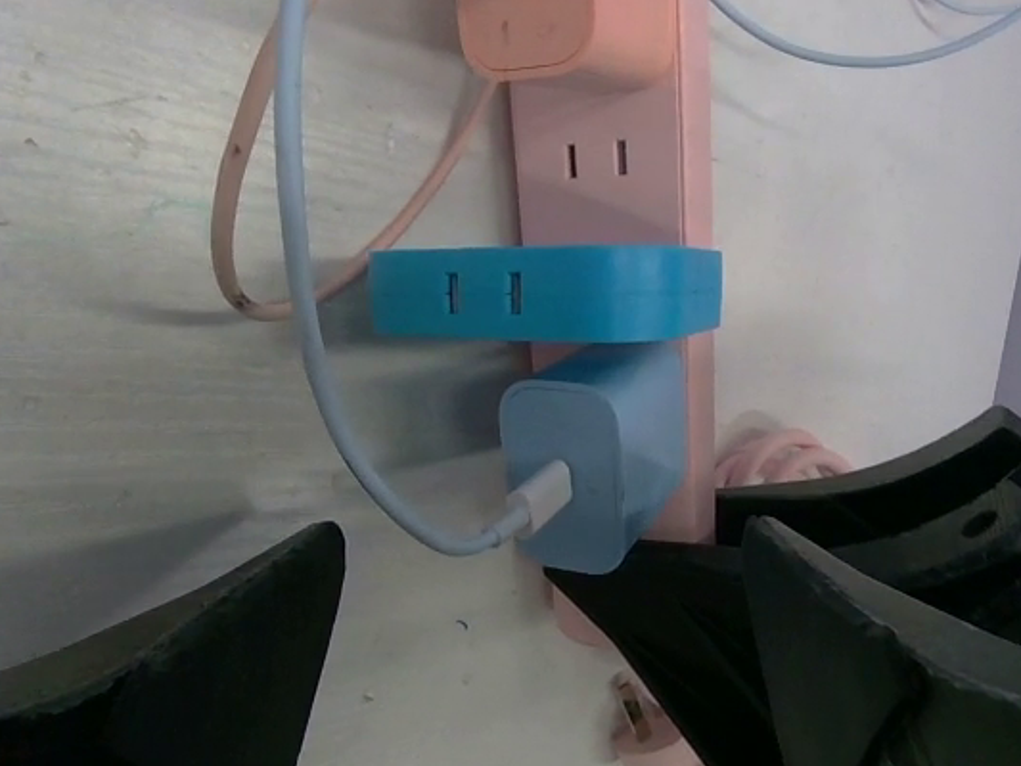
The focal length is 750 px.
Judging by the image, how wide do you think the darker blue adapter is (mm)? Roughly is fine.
16 millimeters.

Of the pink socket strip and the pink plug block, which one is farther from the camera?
The pink socket strip.

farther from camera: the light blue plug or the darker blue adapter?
The light blue plug.

